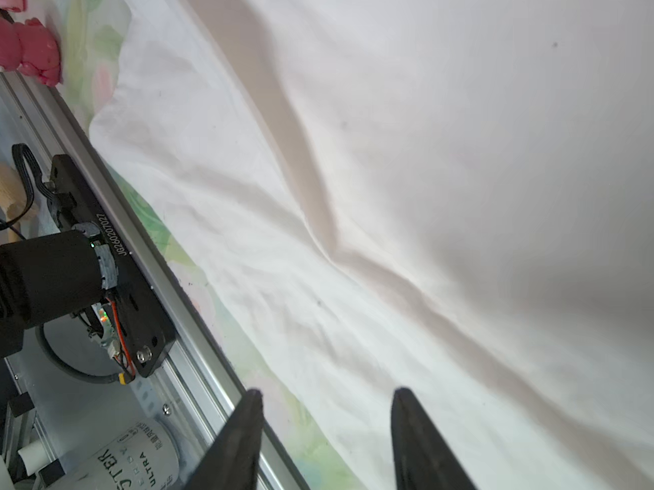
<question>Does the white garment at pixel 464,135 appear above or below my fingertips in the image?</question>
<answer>The white garment at pixel 464,135 appears above the fingertips in the image.</answer>
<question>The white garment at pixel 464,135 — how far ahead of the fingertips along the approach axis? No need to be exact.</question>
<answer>The approach depth from the fingertips to the white garment at pixel 464,135 is about 2 in.</answer>
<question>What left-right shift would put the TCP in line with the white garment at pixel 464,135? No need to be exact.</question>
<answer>Lining my fingers up with the white garment at pixel 464,135 takes a sideways move of 2 in to the right.</answer>
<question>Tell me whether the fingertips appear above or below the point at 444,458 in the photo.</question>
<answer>The fingertips appear above the point at 444,458 in the photo.</answer>
